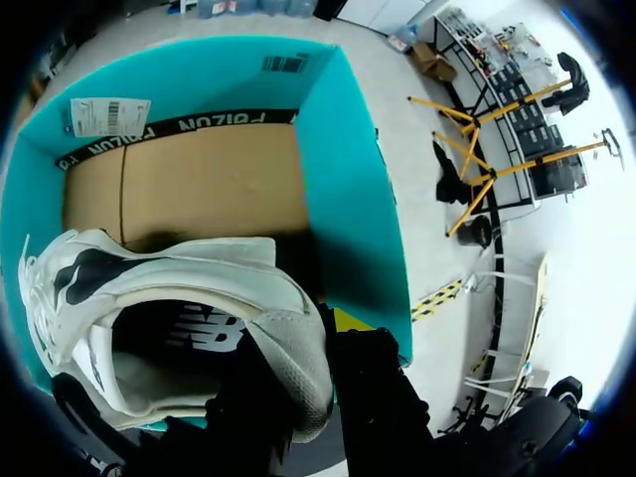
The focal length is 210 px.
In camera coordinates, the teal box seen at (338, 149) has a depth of 18.0 cm.
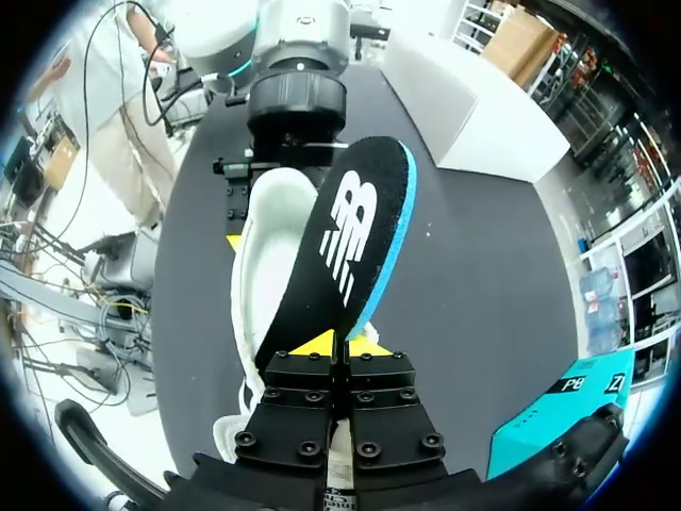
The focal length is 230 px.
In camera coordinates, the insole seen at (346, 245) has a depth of 10.2 cm.
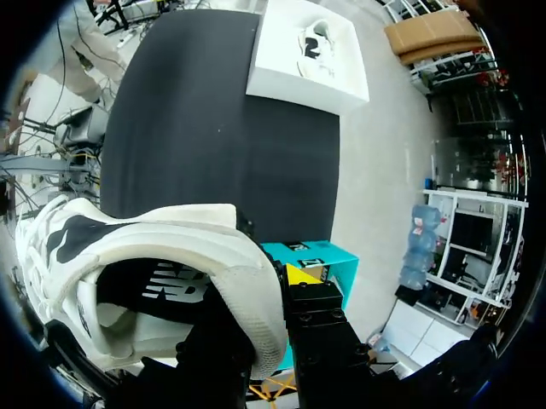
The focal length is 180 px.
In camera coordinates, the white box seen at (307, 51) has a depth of 40.0 cm.
